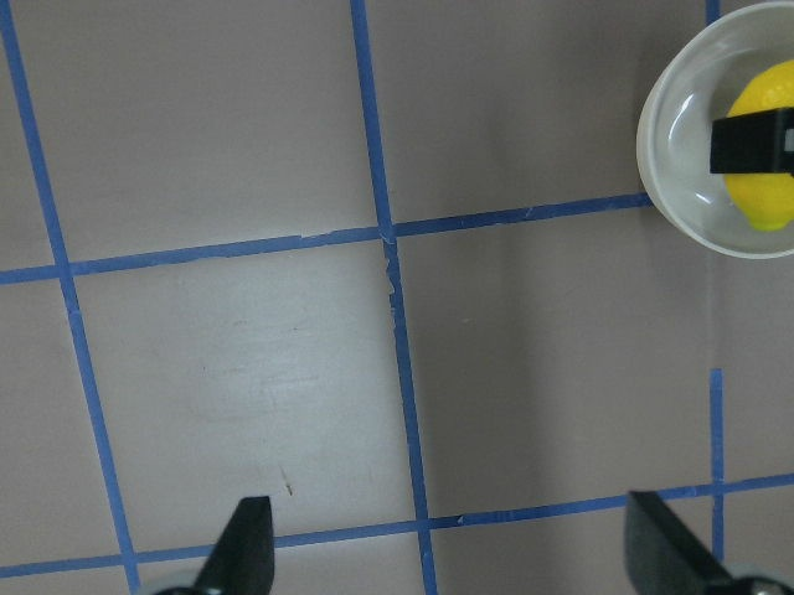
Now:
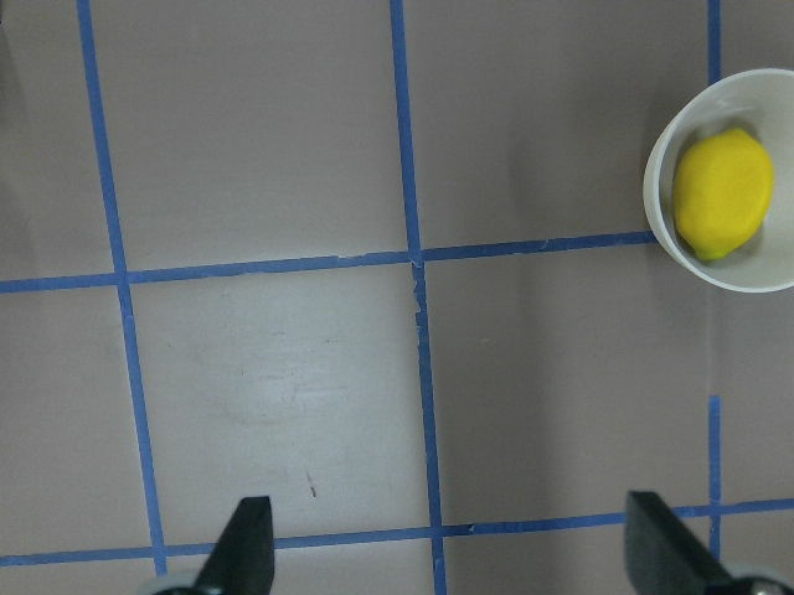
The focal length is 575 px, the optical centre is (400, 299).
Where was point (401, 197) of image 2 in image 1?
[367, 167]
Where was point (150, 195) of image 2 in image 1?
[88, 176]
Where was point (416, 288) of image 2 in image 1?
[389, 266]
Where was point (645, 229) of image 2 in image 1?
[639, 191]
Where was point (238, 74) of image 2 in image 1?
[176, 34]
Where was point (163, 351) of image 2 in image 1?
[115, 347]
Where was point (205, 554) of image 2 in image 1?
[178, 559]
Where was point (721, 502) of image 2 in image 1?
[724, 480]
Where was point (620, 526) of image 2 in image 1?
[619, 513]
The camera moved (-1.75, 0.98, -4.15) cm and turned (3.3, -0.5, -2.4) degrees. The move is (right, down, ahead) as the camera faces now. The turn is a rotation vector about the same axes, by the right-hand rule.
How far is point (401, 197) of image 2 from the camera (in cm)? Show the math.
In image 1: (367, 167)
Lens distortion: small
With the camera's turn undone = (367, 167) rotated by (-3.3, 0.5, 2.4) degrees = (377, 200)
Parallax in x = 377 - 401 = -24 px
Pixels from centre = 377 - 400 = -23 px
Depth = (focal length * move right - pixels from centre * move ahead) / parallax = (575 * (-1.75) - (-23) * (-4.15)) / (-24) = (-1006.25 - 95.45) / (-24) = -1101.7 / (-24) = 45.9 cm
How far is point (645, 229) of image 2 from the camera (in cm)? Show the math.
In image 1: (639, 191)
Lens distortion: small
With the camera's turn undone = (639, 191) rotated by (-3.3, 0.5, 2.4) degrees = (646, 235)
Parallax in y = 235 - 229 = 6 px, too small to triangulate
Depth ~ 46.5 cm
